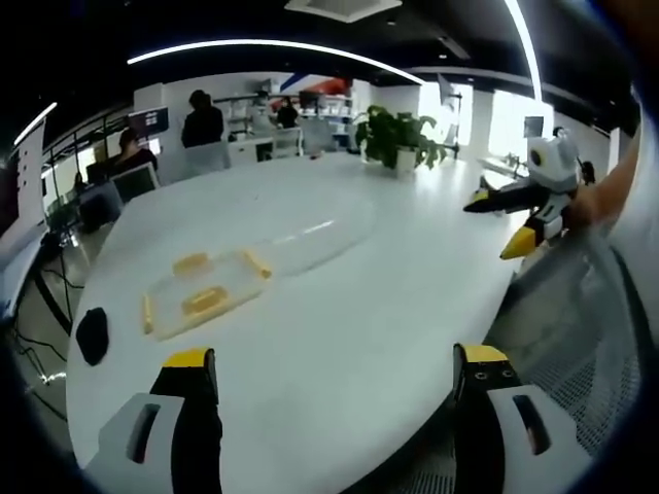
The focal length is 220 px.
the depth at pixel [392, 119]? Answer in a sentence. The camera sees pixel [392, 119] at a depth of 28.7 inches.
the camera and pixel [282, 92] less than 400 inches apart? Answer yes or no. yes
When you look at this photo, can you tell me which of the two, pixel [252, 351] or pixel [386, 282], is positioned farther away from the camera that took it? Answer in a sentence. Between pixel [252, 351] and pixel [386, 282], the greater distance from the camera belongs to pixel [386, 282].
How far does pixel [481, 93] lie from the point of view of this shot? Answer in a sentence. The range from the camera to pixel [481, 93] is 134.5 inches.
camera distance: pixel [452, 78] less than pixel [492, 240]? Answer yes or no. no
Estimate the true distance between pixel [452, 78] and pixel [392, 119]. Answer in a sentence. The distance from pixel [452, 78] to pixel [392, 119] is 221.7 inches.
